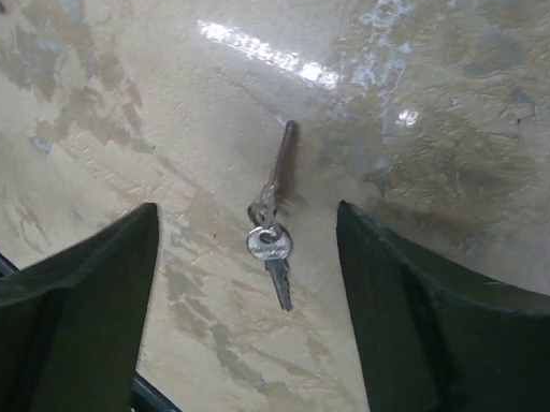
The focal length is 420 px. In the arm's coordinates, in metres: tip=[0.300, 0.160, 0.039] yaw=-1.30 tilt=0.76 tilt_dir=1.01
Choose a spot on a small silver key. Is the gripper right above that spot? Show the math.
Small silver key: pixel (271, 247)
Where the gripper would land: (285, 185)
Offset right in the image ≈ -0.007 m
Offset up in the image ≈ -0.032 m
Image right, in the arm's axes = (cos(yaw), sin(yaw)) = (cos(-1.30), sin(-1.30)) = (0.267, -0.964)
Image up, in the arm's axes = (-sin(yaw), cos(yaw)) = (0.964, 0.267)
Move = offset right · image right + offset up · image up = -0.007 · (0.267, -0.964) + (-0.032) · (0.964, 0.267) = (-0.033, -0.002) m
Target = tip + move = (0.300, 0.160) + (-0.033, -0.002) = (0.267, 0.158) m
Length of the move = √((-0.033)² + (-0.002)²) = 0.033 m
Lined up (within 0.02 m)? 0.033 ≥ 0.02, so no
